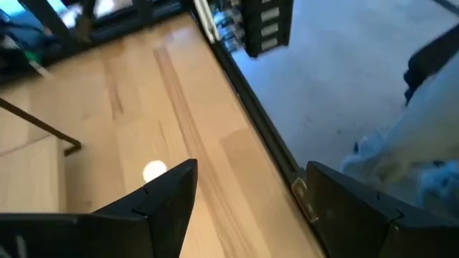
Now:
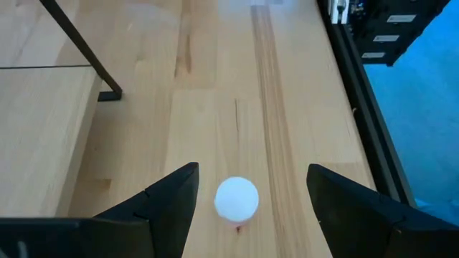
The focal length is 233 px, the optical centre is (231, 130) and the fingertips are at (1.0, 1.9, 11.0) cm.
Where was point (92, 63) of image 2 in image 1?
[51, 132]
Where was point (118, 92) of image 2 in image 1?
[77, 143]
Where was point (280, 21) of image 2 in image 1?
[176, 53]
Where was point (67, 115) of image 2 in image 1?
[46, 170]
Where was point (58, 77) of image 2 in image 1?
[31, 151]
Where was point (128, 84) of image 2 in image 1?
[83, 137]
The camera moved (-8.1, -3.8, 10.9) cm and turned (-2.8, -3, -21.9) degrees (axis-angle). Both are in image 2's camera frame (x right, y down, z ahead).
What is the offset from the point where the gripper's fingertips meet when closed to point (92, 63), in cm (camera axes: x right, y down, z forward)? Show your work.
Match in image 1: (51, 132)
Lens distortion: small, but there's too little parallax to triangulate reliably
Depth ≈ 19.9 cm
Right of the camera ≈ -12.0 cm
Down from the camera ≈ -5.8 cm
Offset = (right, down, depth) - fingertips = (-12.0, -5.8, 19.9) - (1.0, 1.9, 11.0) = (-13.0, -7.7, 8.9) cm
Would the fingertips close on that exact spot? no
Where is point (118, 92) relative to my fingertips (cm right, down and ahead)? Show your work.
Match in image 1: (77, 143)
Lens distortion: small, but there's too little parallax to triangulate reliably
Depth ≈ 24.2 cm
Right of the camera ≈ -11.8 cm
Down from the camera ≈ -4.1 cm
Offset = (right, down, depth) - fingertips = (-11.8, -4.1, 24.2) - (1.0, 1.9, 11.0) = (-12.8, -6.0, 13.2) cm
Would the fingertips close on that exact spot? no
